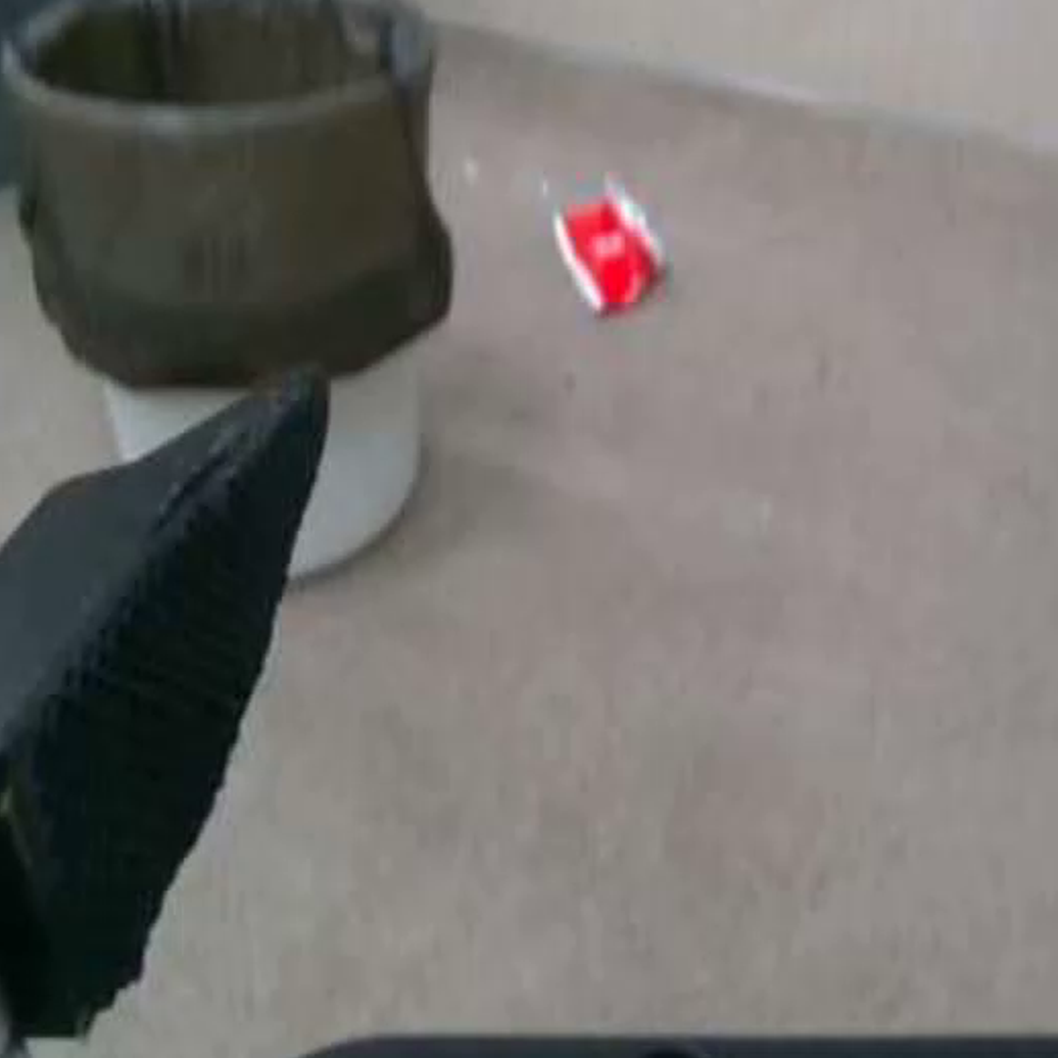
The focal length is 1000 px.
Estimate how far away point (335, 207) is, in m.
0.578
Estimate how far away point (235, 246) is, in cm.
55.9
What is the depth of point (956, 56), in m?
1.451
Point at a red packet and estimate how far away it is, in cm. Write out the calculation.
Location: (609, 252)
Opposite edges: (568, 274), (650, 224)
Size in the image = √((650 - 568)² + (274 - 224)²) = 96 px
True size ≈ 9.5 cm
Depth = focal length × true size / size in the image = 1000 × 9.5 / 96 = 99.0 cm
